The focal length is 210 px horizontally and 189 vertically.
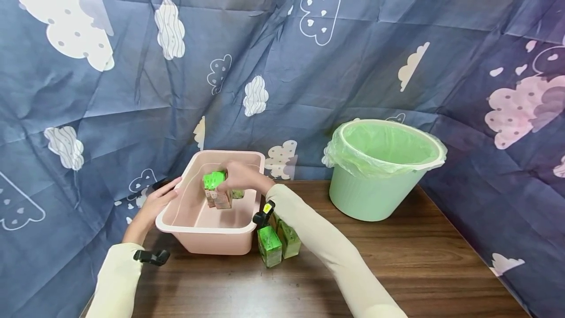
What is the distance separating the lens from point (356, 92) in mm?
612

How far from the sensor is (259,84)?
578 millimetres

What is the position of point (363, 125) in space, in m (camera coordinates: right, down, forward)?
(0.292, -0.122, 0.686)

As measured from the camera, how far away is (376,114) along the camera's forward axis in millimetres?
687

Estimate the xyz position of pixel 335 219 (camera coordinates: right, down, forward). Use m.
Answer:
(0.199, 0.217, 0.681)

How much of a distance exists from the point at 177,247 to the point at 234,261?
0.17m

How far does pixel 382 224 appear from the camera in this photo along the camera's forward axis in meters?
0.67

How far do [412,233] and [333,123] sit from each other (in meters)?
0.45

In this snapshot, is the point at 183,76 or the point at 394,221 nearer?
the point at 183,76

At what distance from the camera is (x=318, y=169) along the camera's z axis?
0.81 m

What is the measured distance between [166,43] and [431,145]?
730 mm

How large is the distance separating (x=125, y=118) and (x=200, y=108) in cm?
18.1

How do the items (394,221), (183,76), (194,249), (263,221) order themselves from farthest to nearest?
(394,221), (194,249), (183,76), (263,221)

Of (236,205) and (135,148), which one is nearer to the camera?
(135,148)

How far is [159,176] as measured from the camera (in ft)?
2.30

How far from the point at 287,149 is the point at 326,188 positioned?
0.23 metres

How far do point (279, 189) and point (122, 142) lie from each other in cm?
43.6

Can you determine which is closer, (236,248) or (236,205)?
(236,248)

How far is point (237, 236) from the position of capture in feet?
1.78

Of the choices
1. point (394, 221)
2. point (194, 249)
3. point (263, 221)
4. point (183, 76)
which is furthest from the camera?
point (394, 221)

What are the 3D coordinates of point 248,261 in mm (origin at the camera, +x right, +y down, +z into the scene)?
(-69, 303, 561)

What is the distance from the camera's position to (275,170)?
2.635 ft

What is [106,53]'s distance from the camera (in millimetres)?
449
